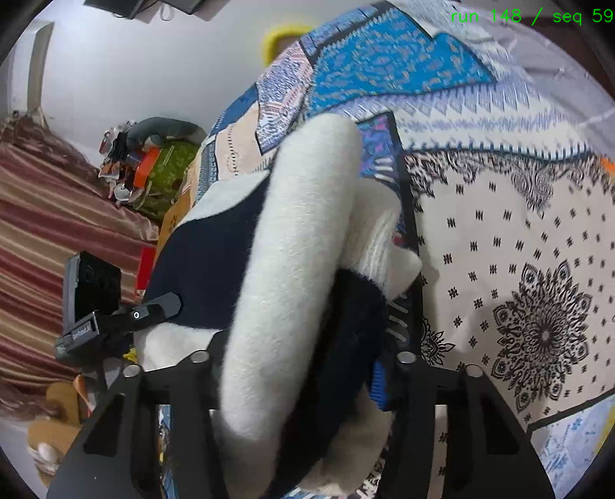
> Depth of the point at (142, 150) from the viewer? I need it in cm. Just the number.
124.6
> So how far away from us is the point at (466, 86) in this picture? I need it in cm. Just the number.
16.0
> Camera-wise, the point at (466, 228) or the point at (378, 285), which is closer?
point at (378, 285)
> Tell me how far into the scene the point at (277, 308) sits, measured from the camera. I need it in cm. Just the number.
7.2
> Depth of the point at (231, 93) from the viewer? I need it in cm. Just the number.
118.3
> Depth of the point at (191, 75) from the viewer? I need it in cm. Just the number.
101.0
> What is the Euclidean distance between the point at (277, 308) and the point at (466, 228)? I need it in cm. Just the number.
13.4
